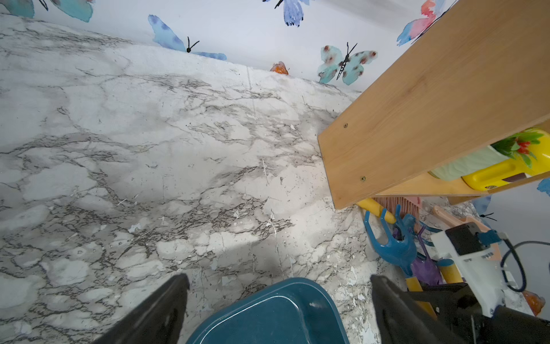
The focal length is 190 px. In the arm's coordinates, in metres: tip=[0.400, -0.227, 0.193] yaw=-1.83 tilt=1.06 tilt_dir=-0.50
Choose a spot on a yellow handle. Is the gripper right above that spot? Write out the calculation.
Yellow handle: at (369, 204)
Spot straight below the gripper: (223, 293)
Offset right in the image ≈ 0.231 m
Offset up in the image ≈ 0.127 m
Image right, in the arm's axes = (cos(yaw), sin(yaw)) = (cos(-1.83), sin(-1.83)) = (-0.256, -0.967)
Image up, in the arm's axes = (-sin(yaw), cos(yaw)) = (0.967, -0.256)
Move = offset right × image right + offset up × image up = 0.231 × (-0.256, -0.967) + 0.127 × (0.967, -0.256) = (0.064, -0.256) m
Goal = tip + move = (0.400, -0.227) + (0.064, -0.256) = (0.464, -0.483) m
Distance to move = √(0.064² + (-0.256)²) = 0.264 m
Lined up (within 0.02 m)? 0.264 ≥ 0.02, so no
